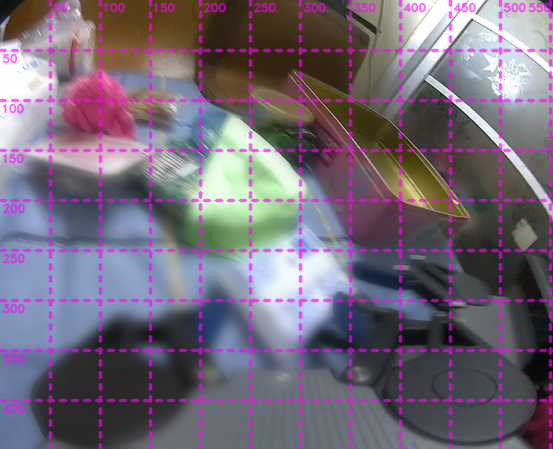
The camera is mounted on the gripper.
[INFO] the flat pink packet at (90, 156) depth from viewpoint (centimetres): 13.5
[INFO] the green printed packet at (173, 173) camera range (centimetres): 17.4
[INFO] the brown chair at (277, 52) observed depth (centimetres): 40.3
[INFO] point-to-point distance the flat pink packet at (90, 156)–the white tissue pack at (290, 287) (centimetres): 17.1
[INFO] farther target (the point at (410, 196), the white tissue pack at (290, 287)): point at (410, 196)
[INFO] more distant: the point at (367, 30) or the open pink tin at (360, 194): point at (367, 30)
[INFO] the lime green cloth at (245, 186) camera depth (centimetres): 19.1
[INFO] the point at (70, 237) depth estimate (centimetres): 12.6
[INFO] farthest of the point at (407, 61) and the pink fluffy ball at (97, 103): point at (407, 61)
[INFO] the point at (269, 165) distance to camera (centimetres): 20.4
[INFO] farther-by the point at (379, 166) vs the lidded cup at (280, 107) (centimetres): 20.5
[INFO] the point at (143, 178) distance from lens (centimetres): 16.6
